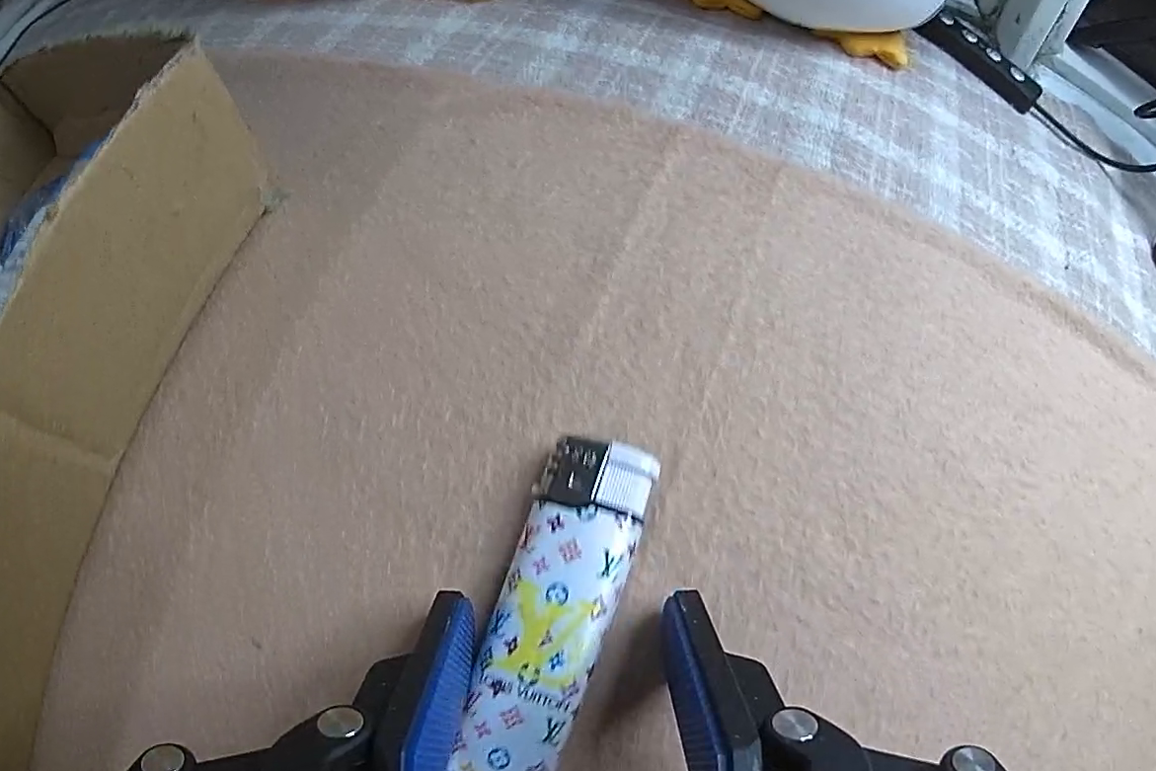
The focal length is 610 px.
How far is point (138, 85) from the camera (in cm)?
13.2
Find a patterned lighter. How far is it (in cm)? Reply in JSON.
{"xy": [571, 565], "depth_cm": 12.0}
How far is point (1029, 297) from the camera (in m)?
0.149
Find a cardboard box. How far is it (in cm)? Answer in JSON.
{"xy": [154, 217], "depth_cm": 11.7}
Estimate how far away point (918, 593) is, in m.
0.126
